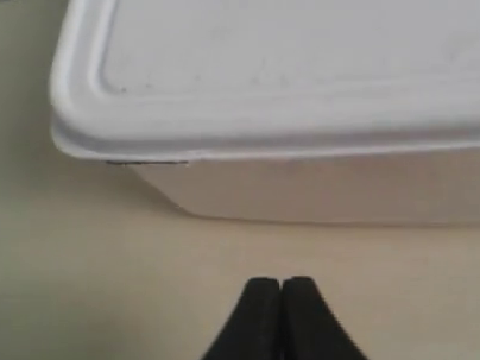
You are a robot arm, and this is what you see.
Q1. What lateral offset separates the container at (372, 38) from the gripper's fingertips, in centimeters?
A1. 2 cm right

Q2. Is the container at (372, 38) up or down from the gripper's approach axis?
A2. up

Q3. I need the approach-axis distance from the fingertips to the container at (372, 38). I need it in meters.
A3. 0.03 m

